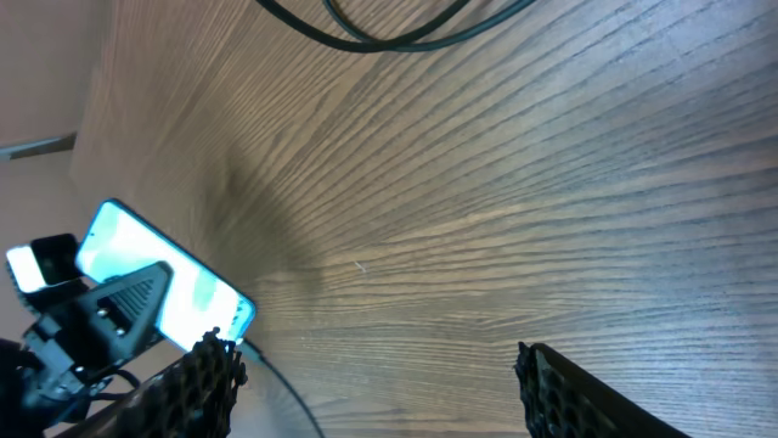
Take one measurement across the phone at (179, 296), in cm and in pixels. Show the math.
Actual size: about 15.3 cm
Opposite edges: (88, 227), (239, 341)
Apparent size = sqrt((239 - 88)^2 + (341 - 227)^2) = 189 px
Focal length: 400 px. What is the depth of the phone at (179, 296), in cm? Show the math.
Distance from the camera = focal length * actual size / apparent size = 400 * 15.3 / 189 = 32.4 cm
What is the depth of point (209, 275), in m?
0.316
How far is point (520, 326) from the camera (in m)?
0.259
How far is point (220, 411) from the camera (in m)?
0.083
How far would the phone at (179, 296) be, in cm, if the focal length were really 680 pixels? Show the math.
Distance from the camera = focal length * actual size / apparent size = 680 * 15.3 / 189 = 55.0 cm
